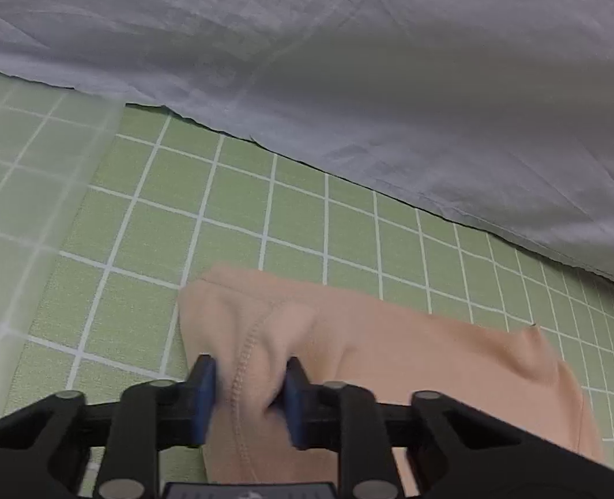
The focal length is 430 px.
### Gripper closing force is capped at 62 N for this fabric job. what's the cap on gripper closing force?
The gripper closing force is capped at 62 N.

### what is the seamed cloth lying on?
the gridded mat

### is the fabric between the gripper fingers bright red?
no, it's a peach/tan colour

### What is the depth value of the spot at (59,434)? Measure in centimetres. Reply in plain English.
Roughly 6.9 cm.

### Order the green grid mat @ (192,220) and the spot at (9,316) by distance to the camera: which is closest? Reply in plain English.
The spot at (9,316), it seems.

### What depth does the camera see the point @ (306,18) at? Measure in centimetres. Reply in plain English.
The camera is 23.8 cm from the point @ (306,18).

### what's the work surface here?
green mat with white grid lines

